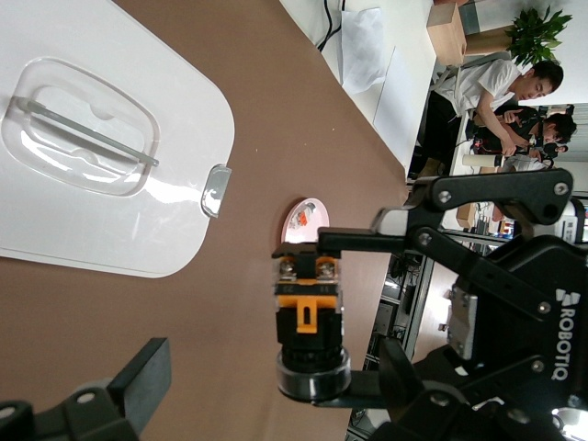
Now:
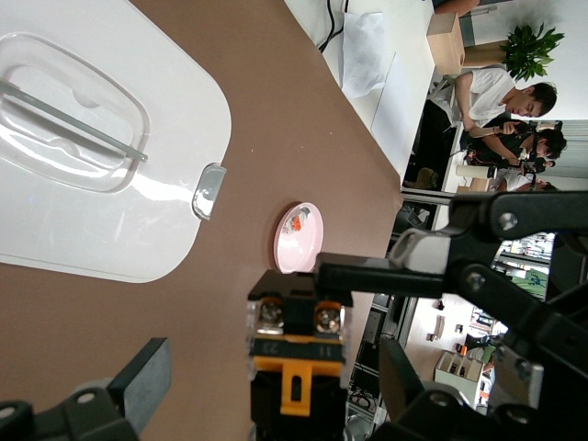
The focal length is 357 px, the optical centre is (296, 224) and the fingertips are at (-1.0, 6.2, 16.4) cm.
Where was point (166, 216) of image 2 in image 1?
[178, 215]
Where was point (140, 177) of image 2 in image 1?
[152, 181]
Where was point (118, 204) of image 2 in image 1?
[134, 206]
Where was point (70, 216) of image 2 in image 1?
[92, 218]
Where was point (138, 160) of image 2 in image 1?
[150, 165]
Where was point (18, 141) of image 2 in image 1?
[45, 153]
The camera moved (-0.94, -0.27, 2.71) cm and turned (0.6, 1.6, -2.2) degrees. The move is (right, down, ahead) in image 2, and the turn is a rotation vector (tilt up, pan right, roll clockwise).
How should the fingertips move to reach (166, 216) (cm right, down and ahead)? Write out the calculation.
In image 1: (178, 215)
Lens distortion: small
With the camera's turn undone = (178, 215) rotated by (-0.6, -1.6, 2.2) degrees = (167, 214)
Parallax in y = 214 - 216 = -2 px, too small to triangulate
Depth: about 36.7 cm
Right of the camera = (x - centre x) * depth / focal length = (166 - 296) * 36.7 / 357 = -13.4 cm
Down from the camera = (y - centre y) * depth / focal length = (216 - 224) * 36.7 / 357 = -0.8 cm
From the fingertips = (right, down, depth) - fingertips = (-13.4, -0.8, 36.7) - (-1.0, 6.2, 16.4) = (-12.4, -7.0, 20.3) cm
Between the fingers? no
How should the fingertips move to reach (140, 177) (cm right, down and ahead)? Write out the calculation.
In image 1: (152, 181)
Lens distortion: small
With the camera's turn undone = (152, 181) rotated by (-0.6, -1.6, 2.2) degrees = (142, 179)
Parallax in x = 142 - 140 = 2 px, too small to triangulate
Depth: about 33.8 cm
Right of the camera = (x - centre x) * depth / focal length = (140 - 296) * 33.8 / 357 = -14.8 cm
Down from the camera = (y - centre y) * depth / focal length = (177 - 224) * 33.8 / 357 = -4.4 cm
From the fingertips = (right, down, depth) - fingertips = (-14.8, -4.4, 33.8) - (-1.0, 6.2, 16.4) = (-13.8, -10.6, 17.4) cm
Between the fingers? no
